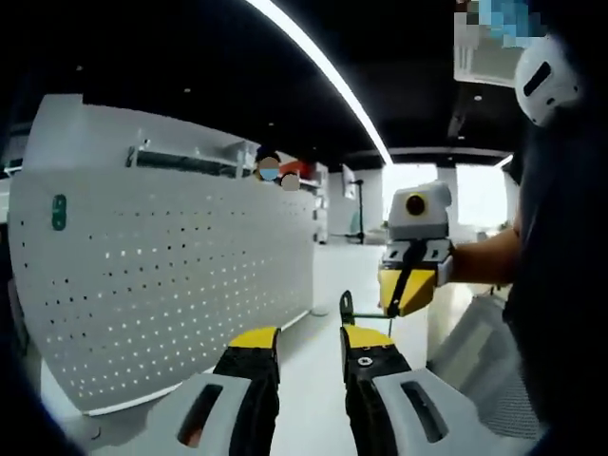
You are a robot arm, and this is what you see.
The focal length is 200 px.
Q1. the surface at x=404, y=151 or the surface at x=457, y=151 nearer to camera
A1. The surface at x=457, y=151

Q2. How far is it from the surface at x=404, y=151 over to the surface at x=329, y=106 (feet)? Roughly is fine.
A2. 9 feet

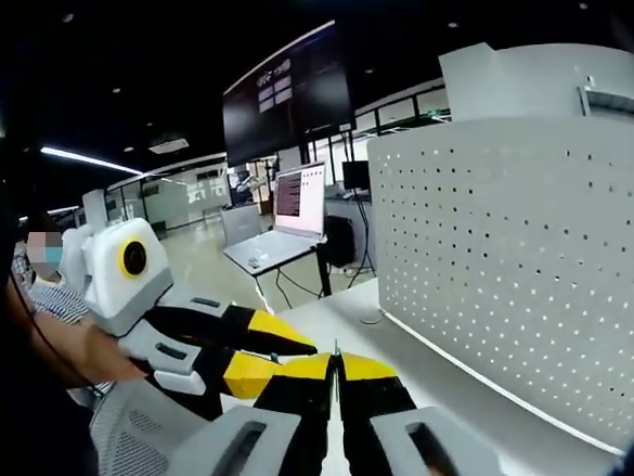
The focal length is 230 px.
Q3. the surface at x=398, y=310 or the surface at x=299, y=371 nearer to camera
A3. The surface at x=299, y=371

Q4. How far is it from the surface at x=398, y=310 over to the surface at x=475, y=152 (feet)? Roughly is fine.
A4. 1 foot

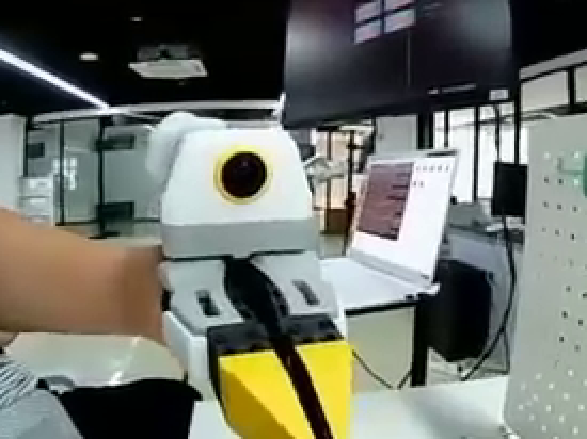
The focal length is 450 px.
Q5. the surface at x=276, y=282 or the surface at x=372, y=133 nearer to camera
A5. The surface at x=276, y=282

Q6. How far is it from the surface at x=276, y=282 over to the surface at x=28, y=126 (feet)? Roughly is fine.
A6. 22 feet

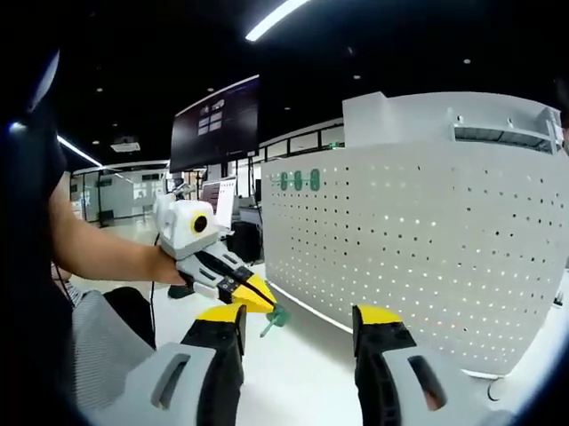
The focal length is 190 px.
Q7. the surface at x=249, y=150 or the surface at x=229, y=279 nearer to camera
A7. The surface at x=229, y=279

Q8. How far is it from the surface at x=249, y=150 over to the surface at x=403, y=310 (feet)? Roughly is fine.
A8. 2 feet

